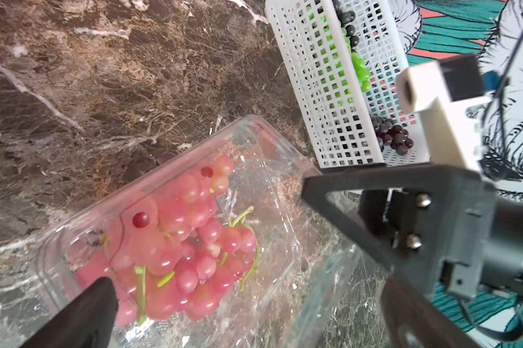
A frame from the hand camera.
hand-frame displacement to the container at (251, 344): 0 in right, 8 in down and 3 in forward
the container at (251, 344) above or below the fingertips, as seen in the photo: below
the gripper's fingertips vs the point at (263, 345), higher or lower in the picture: higher
